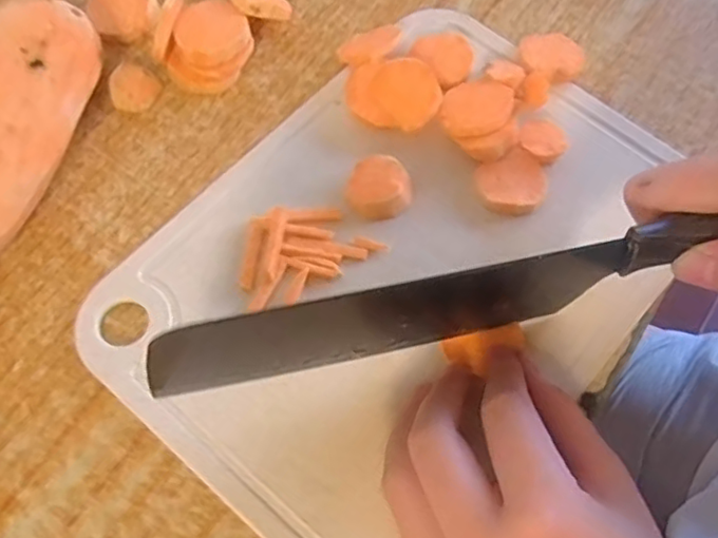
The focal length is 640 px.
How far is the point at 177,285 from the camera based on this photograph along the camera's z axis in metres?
0.267

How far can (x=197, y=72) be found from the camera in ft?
0.996

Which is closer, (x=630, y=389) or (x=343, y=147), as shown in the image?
(x=343, y=147)

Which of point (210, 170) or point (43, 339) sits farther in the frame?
point (210, 170)

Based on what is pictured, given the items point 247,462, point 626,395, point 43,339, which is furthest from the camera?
point 626,395

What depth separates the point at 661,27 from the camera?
317 mm

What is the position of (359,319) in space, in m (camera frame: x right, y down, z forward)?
(0.001, 0.020, 0.252)

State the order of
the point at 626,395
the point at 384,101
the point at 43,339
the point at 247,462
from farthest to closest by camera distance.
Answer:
1. the point at 626,395
2. the point at 384,101
3. the point at 43,339
4. the point at 247,462

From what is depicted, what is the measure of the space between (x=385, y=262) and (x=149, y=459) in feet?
0.394

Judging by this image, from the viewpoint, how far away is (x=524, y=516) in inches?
7.01

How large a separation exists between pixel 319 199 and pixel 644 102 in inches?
6.39

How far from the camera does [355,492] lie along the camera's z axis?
0.760ft

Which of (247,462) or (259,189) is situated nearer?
(247,462)

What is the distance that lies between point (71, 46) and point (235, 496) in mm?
196

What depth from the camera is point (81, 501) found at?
23.6 centimetres

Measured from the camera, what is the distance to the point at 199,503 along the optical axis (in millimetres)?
235

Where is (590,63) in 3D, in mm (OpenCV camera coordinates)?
(113, -100, 312)

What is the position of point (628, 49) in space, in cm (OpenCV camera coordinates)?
(13.4, -10.8, 31.5)

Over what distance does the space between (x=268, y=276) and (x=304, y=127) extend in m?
0.077

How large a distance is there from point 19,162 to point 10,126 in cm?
1.4

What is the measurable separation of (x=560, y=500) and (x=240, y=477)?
11.7 centimetres

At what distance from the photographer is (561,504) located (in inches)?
7.10

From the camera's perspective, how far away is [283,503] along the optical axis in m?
0.230
